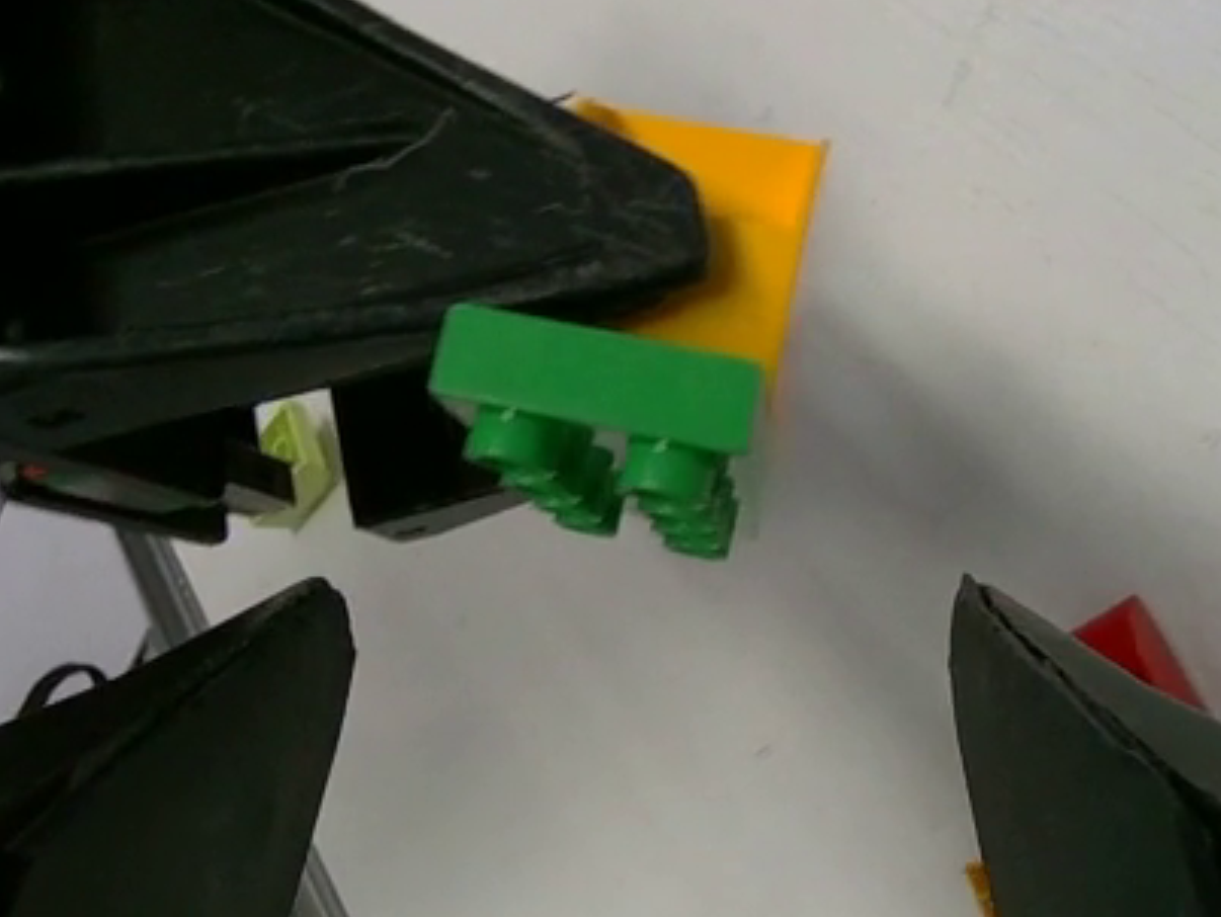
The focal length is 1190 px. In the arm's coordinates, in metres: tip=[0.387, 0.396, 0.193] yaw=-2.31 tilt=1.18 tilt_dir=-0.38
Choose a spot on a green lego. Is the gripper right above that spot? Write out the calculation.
Green lego: at (533, 384)
Going straight down, the gripper lands at: (1142, 642)
Error right in the image ≈ 0.018 m, after correcting for the viewing angle (in raw pixels, the point is left of the landing spot)
Error up in the image ≈ 0.020 m
Image right, in the arm's axes = (cos(yaw), sin(yaw)) = (cos(-2.31), sin(-2.31)) = (-0.674, -0.739)
Image up, in the arm's axes = (-sin(yaw), cos(yaw)) = (0.739, -0.674)
Move = error right * image right + error up * image up = 0.018 * (-0.674, -0.739) + 0.020 * (0.739, -0.674) = (0.003, -0.027) m
Goal = tip + move = (0.387, 0.396) + (0.003, -0.027) = (0.390, 0.369) m
Length of the move = sqrt(0.003^2 + (-0.027)^2) = 0.027 m
Lined up (within 0.02 m)? 0.027 >= 0.02, so no
